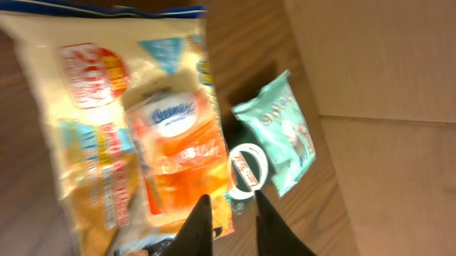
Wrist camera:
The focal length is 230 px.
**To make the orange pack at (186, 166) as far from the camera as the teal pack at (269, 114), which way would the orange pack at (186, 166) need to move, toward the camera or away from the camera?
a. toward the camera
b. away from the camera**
b.

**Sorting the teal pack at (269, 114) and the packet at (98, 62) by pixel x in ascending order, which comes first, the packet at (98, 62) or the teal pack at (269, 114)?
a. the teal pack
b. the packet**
b.

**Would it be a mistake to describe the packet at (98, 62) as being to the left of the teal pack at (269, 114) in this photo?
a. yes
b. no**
b.

